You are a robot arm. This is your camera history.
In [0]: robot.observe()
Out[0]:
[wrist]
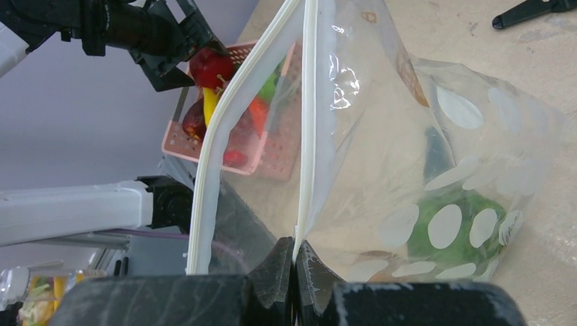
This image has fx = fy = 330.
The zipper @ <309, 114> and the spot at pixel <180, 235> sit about 22.7 inches from each other.
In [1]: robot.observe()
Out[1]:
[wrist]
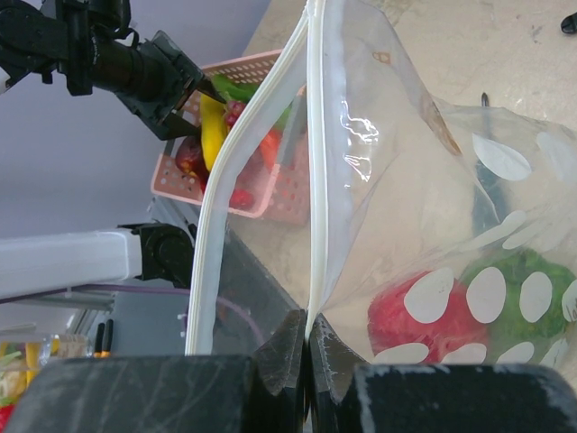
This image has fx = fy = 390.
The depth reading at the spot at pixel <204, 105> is 23.2 inches.
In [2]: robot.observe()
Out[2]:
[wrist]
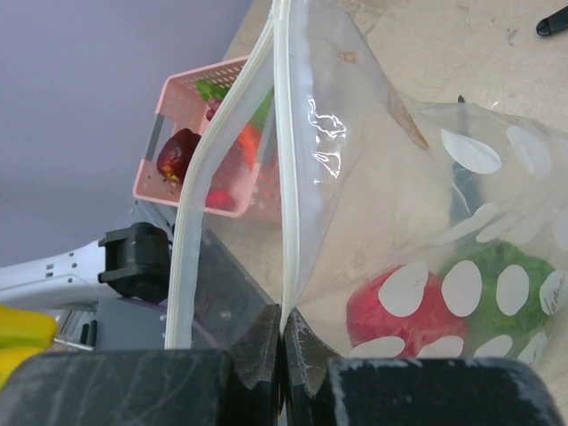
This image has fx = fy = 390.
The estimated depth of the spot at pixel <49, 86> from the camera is 23.6 inches.
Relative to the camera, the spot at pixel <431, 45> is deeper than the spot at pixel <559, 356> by 5.5 inches.
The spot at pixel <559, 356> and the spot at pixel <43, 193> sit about 29.4 inches from each other.
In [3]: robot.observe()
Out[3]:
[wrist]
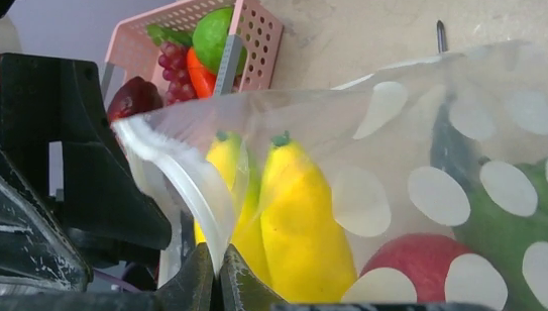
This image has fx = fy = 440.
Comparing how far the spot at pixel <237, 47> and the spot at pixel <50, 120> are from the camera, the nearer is the spot at pixel <50, 120>.
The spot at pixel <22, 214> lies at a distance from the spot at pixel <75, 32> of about 22.7 inches.
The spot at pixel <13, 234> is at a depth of 6.9 inches.
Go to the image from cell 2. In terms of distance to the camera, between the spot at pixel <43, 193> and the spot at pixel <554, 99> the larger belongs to the spot at pixel <43, 193>.
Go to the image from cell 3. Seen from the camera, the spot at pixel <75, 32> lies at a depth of 26.1 inches.
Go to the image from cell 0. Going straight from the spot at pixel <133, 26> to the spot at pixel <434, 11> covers 15.0 inches.
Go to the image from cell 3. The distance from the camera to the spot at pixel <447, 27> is 15.5 inches.
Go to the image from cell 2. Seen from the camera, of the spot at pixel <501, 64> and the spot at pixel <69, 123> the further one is the spot at pixel <69, 123>.
